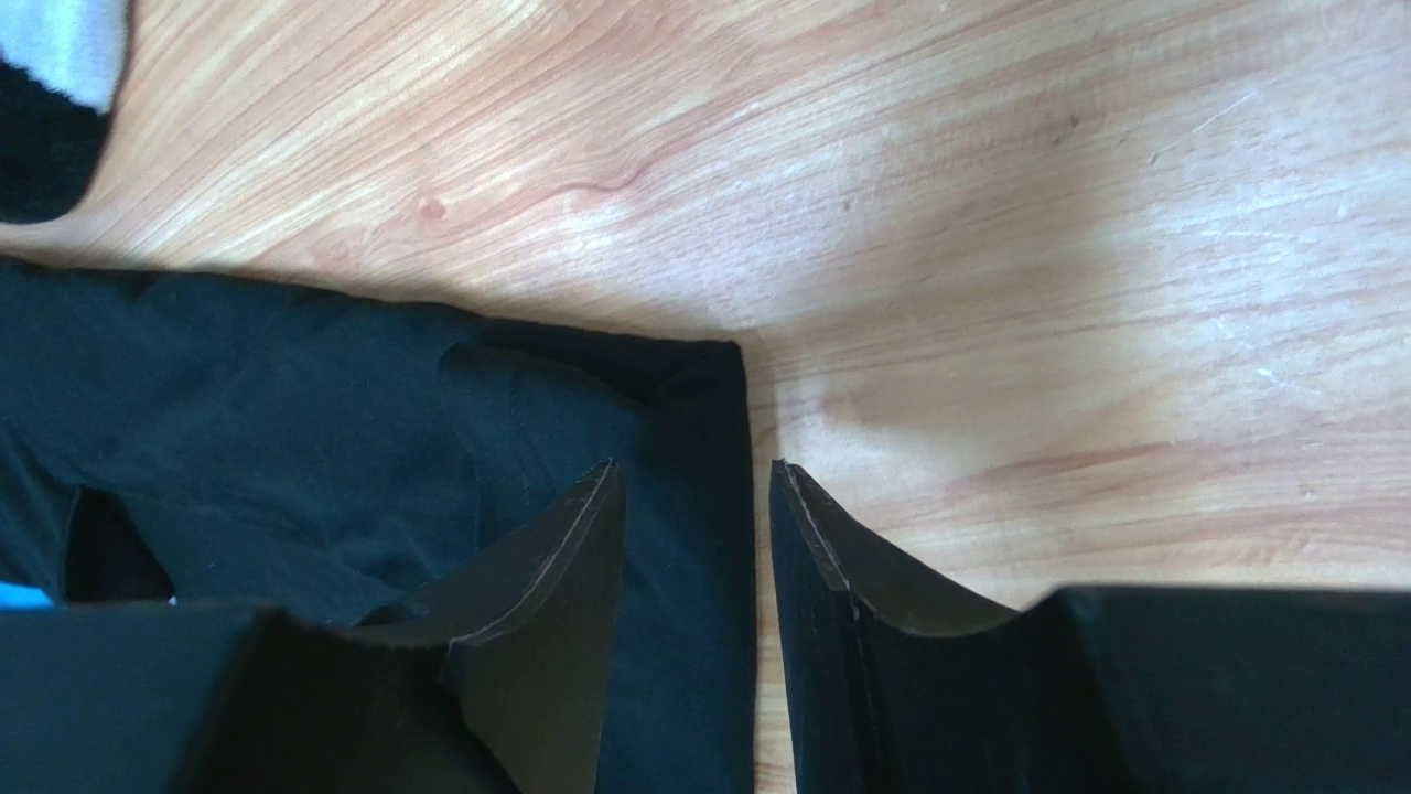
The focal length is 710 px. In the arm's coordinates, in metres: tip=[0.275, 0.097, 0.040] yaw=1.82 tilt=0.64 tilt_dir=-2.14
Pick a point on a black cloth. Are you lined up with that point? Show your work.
Black cloth: at (311, 437)
Spot straight below the gripper: (739, 429)
Offset right in the image ≈ -0.156 m
Offset up in the image ≈ -0.035 m
Image right, in the arm's axes = (cos(yaw), sin(yaw)) = (cos(1.82), sin(1.82)) = (-0.247, 0.969)
Image up, in the arm's axes = (-sin(yaw), cos(yaw)) = (-0.969, -0.247)
Move = offset right * image right + offset up * image up = -0.156 * (-0.247, 0.969) + (-0.035) * (-0.969, -0.247) = (0.072, -0.143) m
Goal = tip + move = (0.275, 0.097) + (0.072, -0.143) = (0.347, -0.046) m
Distance to move = sqrt(0.072^2 + (-0.143)^2) = 0.160 m
Lined up (within 0.02 m)? 0.160 >= 0.02, so no
